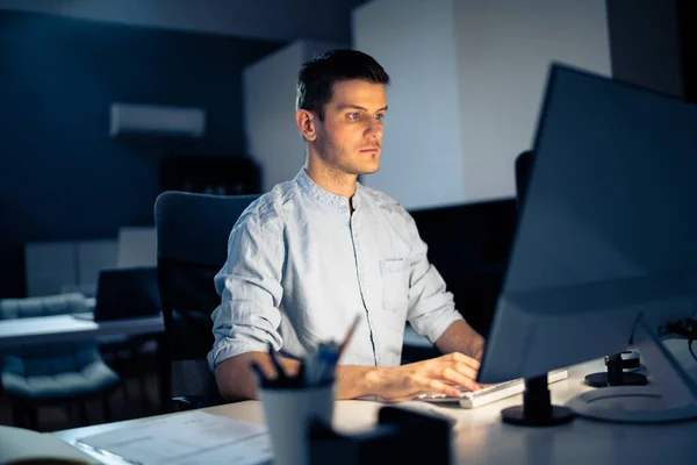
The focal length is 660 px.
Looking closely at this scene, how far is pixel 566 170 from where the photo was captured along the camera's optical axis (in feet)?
2.35

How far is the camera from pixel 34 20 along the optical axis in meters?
5.99

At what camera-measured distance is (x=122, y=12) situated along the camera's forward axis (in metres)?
6.26

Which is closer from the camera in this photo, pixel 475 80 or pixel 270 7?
pixel 475 80

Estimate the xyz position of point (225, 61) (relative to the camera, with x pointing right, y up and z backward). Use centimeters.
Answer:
(-131, 183, -702)

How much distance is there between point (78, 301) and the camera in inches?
136

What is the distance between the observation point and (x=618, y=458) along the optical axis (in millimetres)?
730

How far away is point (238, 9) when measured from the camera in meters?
6.78

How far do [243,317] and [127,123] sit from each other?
17.5ft

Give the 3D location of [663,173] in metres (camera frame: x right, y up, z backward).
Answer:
(0.41, 0.08, -0.86)

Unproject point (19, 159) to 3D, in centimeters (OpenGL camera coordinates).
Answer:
(-299, 66, -596)

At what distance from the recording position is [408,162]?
411 centimetres

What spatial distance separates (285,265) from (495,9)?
2844 mm

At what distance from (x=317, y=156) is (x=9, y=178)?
528cm

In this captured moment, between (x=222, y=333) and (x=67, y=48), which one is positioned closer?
(x=222, y=333)

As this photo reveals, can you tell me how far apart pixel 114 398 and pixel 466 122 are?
3.23 metres

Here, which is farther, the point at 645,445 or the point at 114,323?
the point at 114,323

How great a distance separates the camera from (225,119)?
277 inches

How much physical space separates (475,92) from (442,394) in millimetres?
2972

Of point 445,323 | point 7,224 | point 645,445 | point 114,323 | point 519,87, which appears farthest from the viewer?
point 7,224

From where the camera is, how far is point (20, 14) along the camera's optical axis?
5.91 meters

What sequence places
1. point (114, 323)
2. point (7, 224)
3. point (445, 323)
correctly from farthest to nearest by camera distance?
point (7, 224) > point (114, 323) > point (445, 323)

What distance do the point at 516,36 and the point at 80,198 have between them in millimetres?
4345
